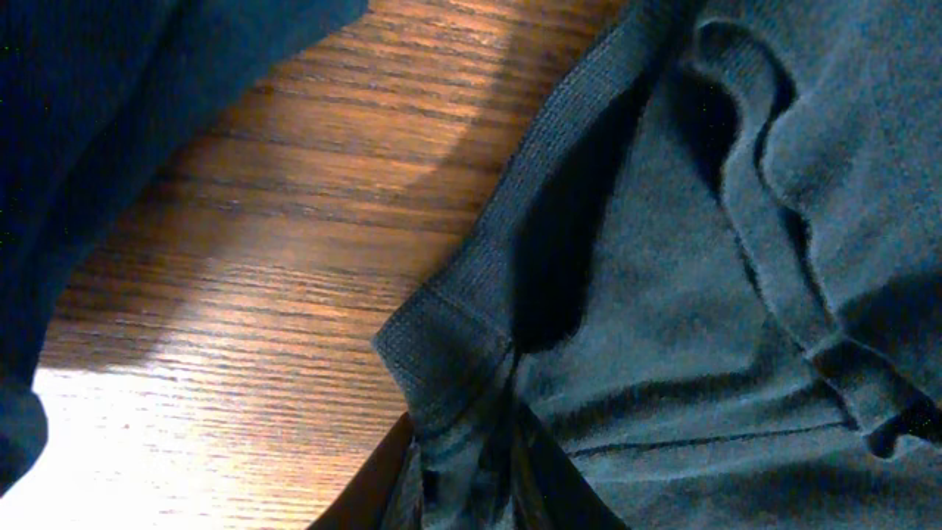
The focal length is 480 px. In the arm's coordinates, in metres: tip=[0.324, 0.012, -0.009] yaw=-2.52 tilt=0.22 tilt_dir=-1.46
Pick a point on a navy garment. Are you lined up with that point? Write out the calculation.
Navy garment: at (122, 71)
Going straight down, the gripper lands at: (468, 434)
Error right in the picture ≈ -0.044 m
Error up in the picture ≈ 0.064 m
Picture right, in the arm's axes = (cos(yaw), sin(yaw)) = (cos(-2.52), sin(-2.52)) = (-0.813, -0.582)
Picture up, in the arm's axes = (-sin(yaw), cos(yaw)) = (0.582, -0.813)
Move = error right × picture right + error up × picture up = -0.044 × (-0.813, -0.582) + 0.064 × (0.582, -0.813) = (0.073, -0.026) m
New position = tip + move = (0.324, 0.012) + (0.073, -0.026) = (0.397, -0.014) m
Distance to move = √(0.073² + (-0.026)²) = 0.077 m
Lined up (within 0.02 m)? 0.077 ≥ 0.02, so no
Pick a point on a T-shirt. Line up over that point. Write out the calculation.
T-shirt: at (663, 352)
Going straight down, the gripper lands at: (468, 434)
Error right in the picture ≈ 0.040 m
Error up in the picture ≈ 0.014 m
Picture right, in the arm's axes = (cos(yaw), sin(yaw)) = (cos(-2.52), sin(-2.52)) = (-0.813, -0.582)
Picture up, in the arm's axes = (-sin(yaw), cos(yaw)) = (0.582, -0.813)
Move = error right × picture right + error up × picture up = 0.040 × (-0.813, -0.582) + 0.014 × (0.582, -0.813) = (-0.024, -0.035) m
New position = tip + move = (0.324, 0.012) + (-0.024, -0.035) = (0.300, -0.023) m
Distance to move = √((-0.024)² + (-0.035)²) = 0.042 m
Lined up before the move (within 0.02 m)? 0.042 ≥ 0.02, so no
